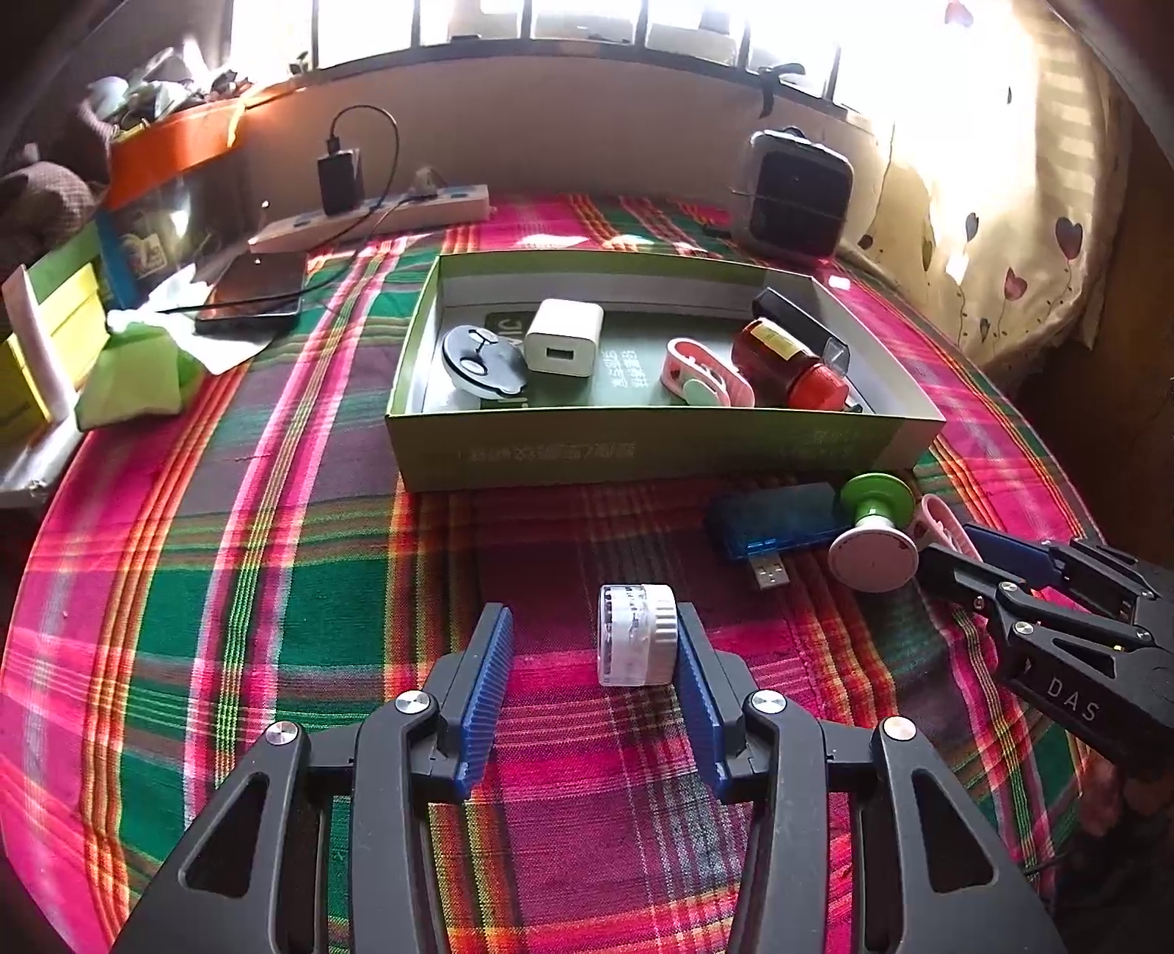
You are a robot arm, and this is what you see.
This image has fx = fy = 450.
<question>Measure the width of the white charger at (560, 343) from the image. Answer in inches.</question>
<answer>1.3 in</answer>
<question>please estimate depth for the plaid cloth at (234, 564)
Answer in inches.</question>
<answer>5.0 in</answer>
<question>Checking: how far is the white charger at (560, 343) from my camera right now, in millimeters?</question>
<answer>191 mm</answer>
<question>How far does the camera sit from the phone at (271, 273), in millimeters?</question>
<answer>254 mm</answer>
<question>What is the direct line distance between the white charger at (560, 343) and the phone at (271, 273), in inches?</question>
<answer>10.3 in</answer>
